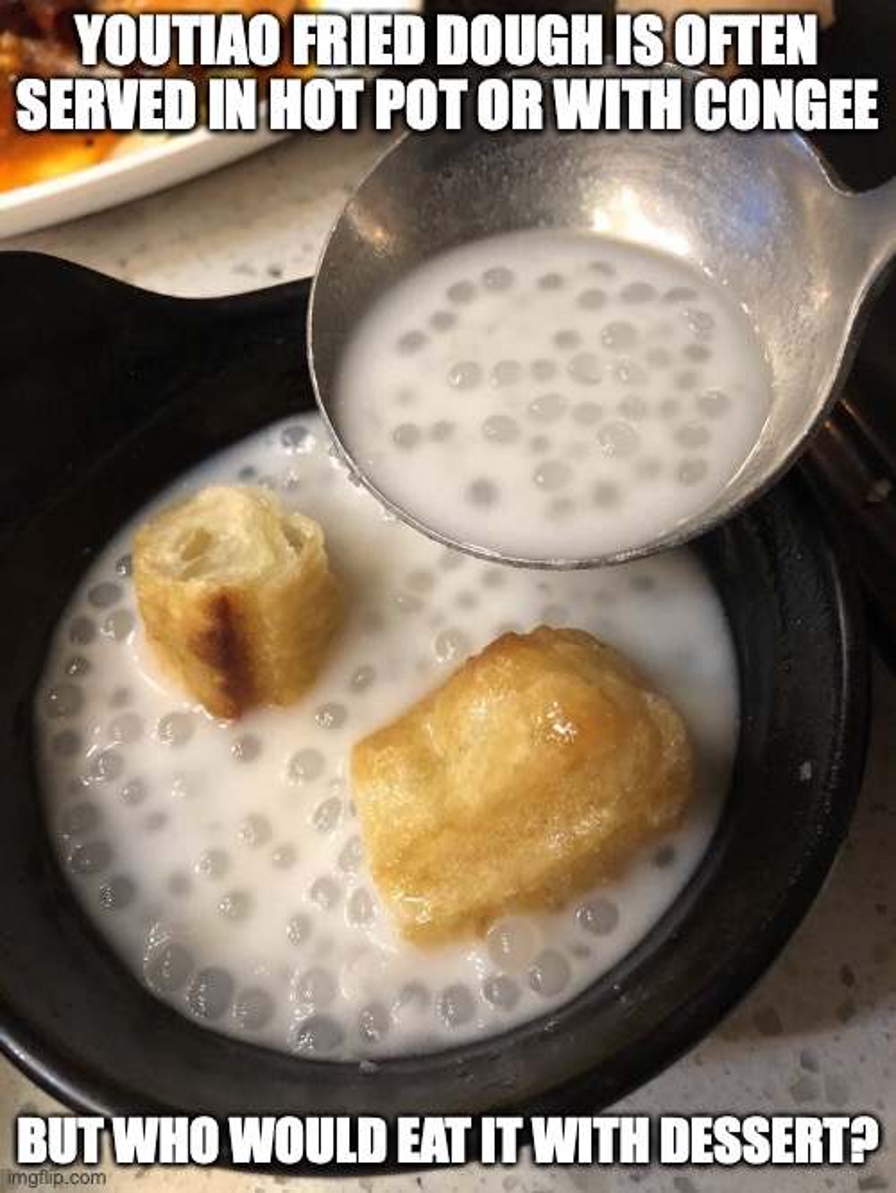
From the image, the width of the fried dough piece at (516, 783) is estimated at 3.6 centimetres.
Measured from the camera, the fried dough piece at (516, 783) is 24.7 centimetres away.
